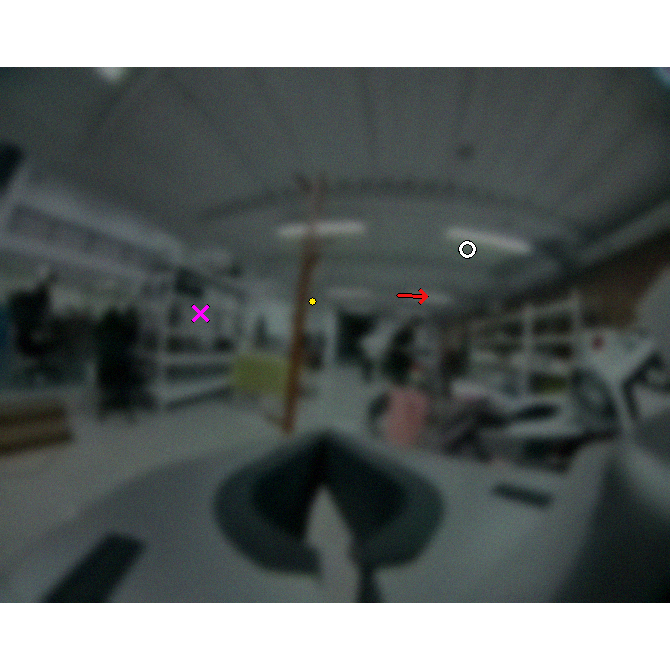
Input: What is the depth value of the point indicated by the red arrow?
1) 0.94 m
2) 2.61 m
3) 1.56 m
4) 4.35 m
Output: 4
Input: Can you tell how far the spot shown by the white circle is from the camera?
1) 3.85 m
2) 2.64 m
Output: 2
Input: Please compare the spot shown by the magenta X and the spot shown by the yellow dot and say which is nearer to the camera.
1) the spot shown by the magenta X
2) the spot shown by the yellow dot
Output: 1
